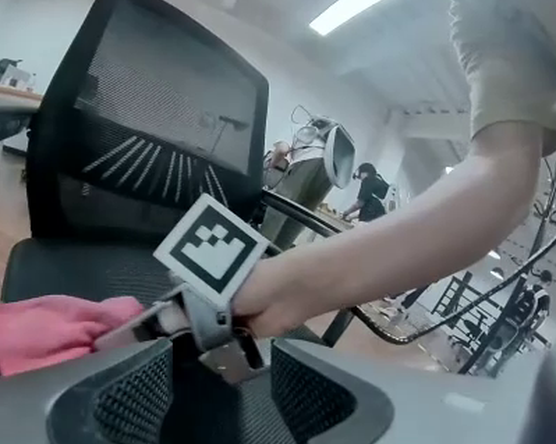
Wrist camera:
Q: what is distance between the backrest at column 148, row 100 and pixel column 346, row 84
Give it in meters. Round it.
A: 3.32 meters
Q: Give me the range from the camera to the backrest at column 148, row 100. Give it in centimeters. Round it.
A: 29 centimeters
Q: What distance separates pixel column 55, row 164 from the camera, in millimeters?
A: 178 millimeters
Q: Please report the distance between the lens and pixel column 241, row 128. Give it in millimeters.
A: 468 millimeters
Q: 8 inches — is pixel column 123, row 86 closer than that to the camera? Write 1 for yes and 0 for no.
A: 0
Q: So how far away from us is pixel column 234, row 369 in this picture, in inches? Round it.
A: 7 inches
